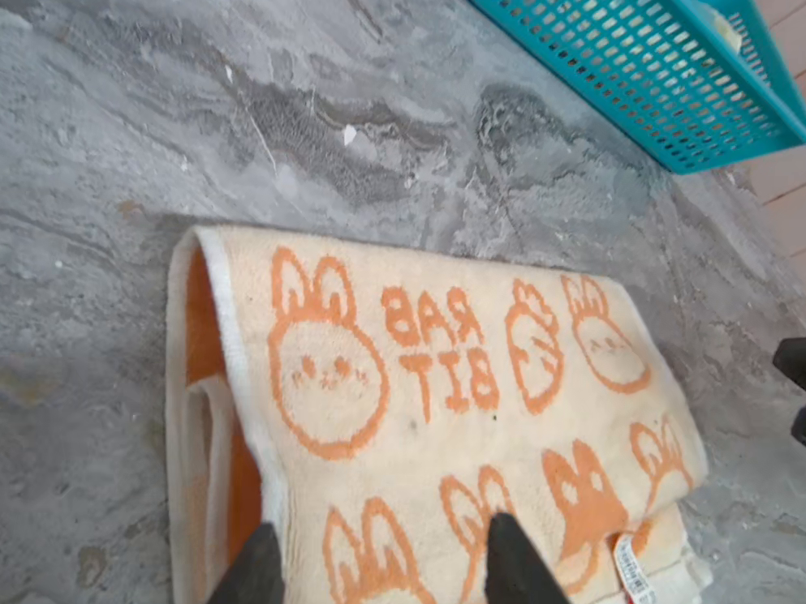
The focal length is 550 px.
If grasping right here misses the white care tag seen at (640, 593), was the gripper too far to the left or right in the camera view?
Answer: left
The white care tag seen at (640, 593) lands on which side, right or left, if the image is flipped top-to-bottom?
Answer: right
